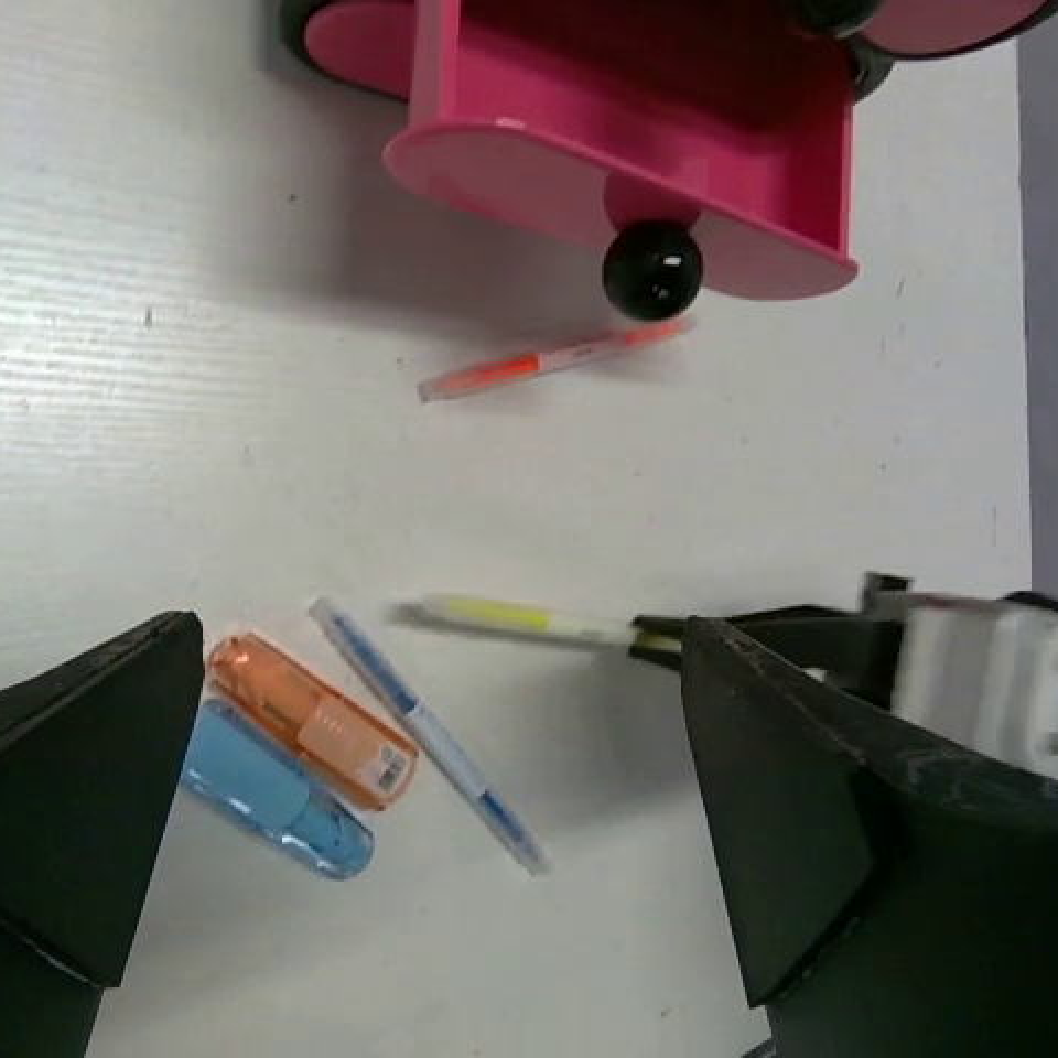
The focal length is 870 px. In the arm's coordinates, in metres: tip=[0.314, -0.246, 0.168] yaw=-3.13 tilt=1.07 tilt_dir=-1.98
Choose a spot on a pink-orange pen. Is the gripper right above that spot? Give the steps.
Pink-orange pen: at (497, 373)
Where the gripper would land: (161, 607)
Offset right in the image: about 0.124 m
Offset up in the image: about 0.090 m
Image right, in the arm's axes = (cos(yaw), sin(yaw)) = (cos(-3.13), sin(-3.13)) = (-1.000, -0.012)
Image up, in the arm's axes = (-sin(yaw), cos(yaw)) = (0.012, -1.000)
Move = offset right * image right + offset up * image up = 0.124 * (-1.000, -0.012) + 0.090 * (0.012, -1.000) = (-0.123, -0.091) m
Goal = tip + move = (0.314, -0.246) + (-0.123, -0.091) = (0.191, -0.337) m
Length of the move = sqrt((-0.123)^2 + (-0.091)^2) = 0.153 m
Lined up (within 0.02 m)? 0.153 >= 0.02, so no
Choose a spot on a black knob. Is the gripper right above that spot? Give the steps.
Black knob: at (653, 270)
Where the gripper would land: (161, 607)
Offset right in the image: about 0.108 m
Offset up in the image: about 0.101 m
Image right, in the arm's axes = (cos(yaw), sin(yaw)) = (cos(-3.13), sin(-3.13)) = (-1.000, -0.012)
Image up, in the arm's axes = (-sin(yaw), cos(yaw)) = (0.012, -1.000)
Move = offset right * image right + offset up * image up = 0.108 * (-1.000, -0.012) + 0.101 * (0.012, -1.000) = (-0.107, -0.102) m
Goal = tip + move = (0.314, -0.246) + (-0.107, -0.102) = (0.207, -0.348) m
Length of the move = sqrt((-0.107)^2 + (-0.102)^2) = 0.148 m
Lined up (within 0.02 m)? 0.148 >= 0.02, so no
